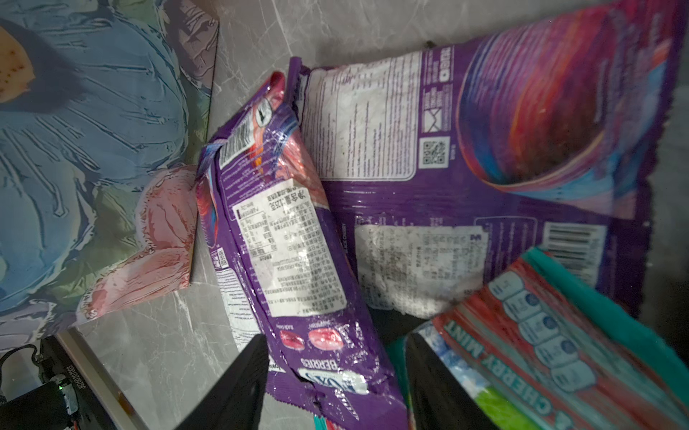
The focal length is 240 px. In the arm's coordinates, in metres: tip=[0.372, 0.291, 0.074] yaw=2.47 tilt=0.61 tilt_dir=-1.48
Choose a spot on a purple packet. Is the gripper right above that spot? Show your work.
Purple packet: pixel (285, 276)
Where the gripper would land: (350, 325)
Offset right in the image ≈ -0.032 m
Offset up in the image ≈ 0.018 m
Image right, in the arm's axes = (cos(yaw), sin(yaw)) = (cos(2.47), sin(2.47)) = (-0.783, 0.622)
Image up, in the arm's axes = (-sin(yaw), cos(yaw)) = (-0.622, -0.783)
Move = offset right * image right + offset up * image up = -0.032 * (-0.783, 0.622) + 0.018 * (-0.622, -0.783) = (0.014, -0.034) m
New position = tip + move = (0.372, 0.291) + (0.014, -0.034) = (0.386, 0.257) m
Length of the move = sqrt(0.014^2 + (-0.034)^2) = 0.037 m
Lined up (within 0.02 m)? 0.037 >= 0.02, so no
